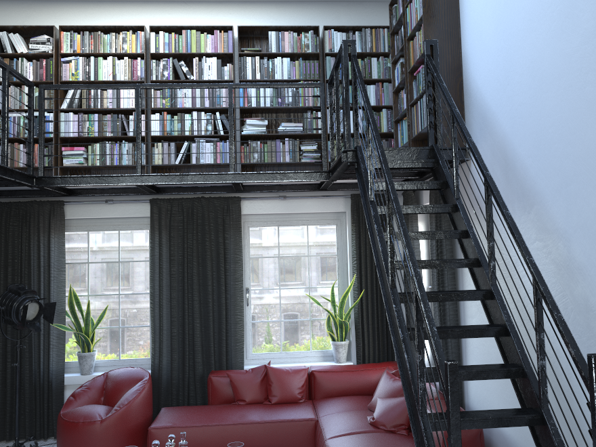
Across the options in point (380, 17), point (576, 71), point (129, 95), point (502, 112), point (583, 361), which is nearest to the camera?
point (583, 361)

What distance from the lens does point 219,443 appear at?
5.19 metres

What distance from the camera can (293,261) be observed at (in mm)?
6534

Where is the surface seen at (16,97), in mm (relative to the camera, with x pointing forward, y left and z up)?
(6070, 2820, 1268)

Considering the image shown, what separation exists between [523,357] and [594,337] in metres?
0.34

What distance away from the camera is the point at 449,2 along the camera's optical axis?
454 cm

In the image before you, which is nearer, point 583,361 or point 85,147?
point 583,361

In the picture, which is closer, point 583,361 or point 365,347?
point 583,361

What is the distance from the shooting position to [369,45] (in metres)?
6.28

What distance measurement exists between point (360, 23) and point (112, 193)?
10.7 feet

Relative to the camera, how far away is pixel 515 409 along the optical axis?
2833 millimetres

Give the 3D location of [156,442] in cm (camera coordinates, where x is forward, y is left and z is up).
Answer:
(428, 99, -153)

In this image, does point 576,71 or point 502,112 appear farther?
point 502,112

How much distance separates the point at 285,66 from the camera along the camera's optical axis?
623cm

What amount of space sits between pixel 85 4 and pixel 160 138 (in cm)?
170

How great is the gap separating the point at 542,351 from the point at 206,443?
132 inches

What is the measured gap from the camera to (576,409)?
2999mm

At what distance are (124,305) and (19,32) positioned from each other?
3.04 m

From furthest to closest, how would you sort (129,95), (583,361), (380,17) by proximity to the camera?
(380,17)
(129,95)
(583,361)

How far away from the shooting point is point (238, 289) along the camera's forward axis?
6249mm

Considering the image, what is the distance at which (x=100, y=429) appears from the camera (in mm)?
5259

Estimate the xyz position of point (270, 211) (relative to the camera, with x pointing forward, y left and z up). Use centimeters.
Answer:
(641, 29, 13)

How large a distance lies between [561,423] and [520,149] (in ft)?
5.07
